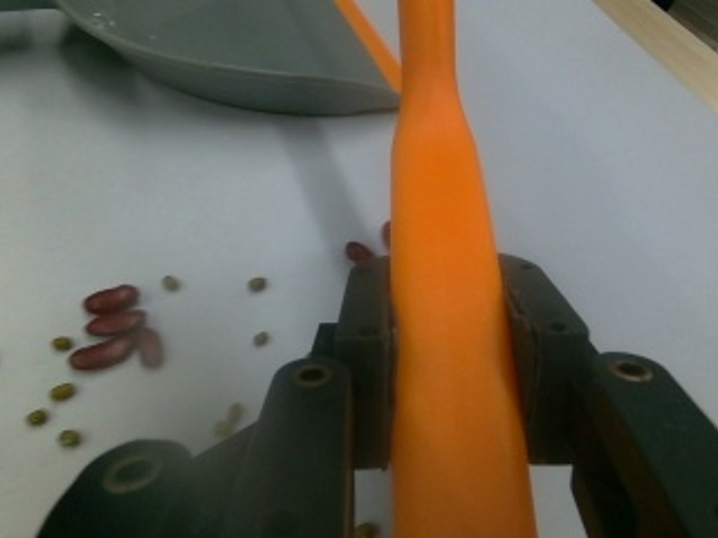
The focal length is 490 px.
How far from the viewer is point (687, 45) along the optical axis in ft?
1.13

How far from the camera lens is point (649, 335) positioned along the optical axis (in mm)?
169

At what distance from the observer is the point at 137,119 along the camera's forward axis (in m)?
0.22

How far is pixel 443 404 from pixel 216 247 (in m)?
0.13

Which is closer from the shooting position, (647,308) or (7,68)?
(647,308)

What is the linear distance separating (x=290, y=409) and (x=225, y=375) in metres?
0.09

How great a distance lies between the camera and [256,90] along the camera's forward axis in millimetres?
209

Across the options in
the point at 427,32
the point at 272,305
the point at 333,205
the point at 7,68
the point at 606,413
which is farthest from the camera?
the point at 7,68

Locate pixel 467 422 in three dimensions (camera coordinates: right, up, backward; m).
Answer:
(0.016, -0.023, -0.072)

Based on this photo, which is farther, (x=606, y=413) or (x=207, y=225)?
(x=207, y=225)

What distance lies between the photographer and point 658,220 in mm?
205

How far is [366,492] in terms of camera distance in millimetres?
128

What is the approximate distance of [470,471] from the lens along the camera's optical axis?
0.224ft

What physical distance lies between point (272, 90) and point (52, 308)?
4.61 inches

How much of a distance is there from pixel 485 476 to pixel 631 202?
187mm

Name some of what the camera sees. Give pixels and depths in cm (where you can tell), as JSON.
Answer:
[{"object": "handle", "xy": [443, 225], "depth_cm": 8.3}, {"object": "dustpan", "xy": [225, 52]}]

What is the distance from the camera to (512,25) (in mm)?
298

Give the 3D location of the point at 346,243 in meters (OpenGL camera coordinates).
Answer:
(-0.004, 0.010, -0.185)
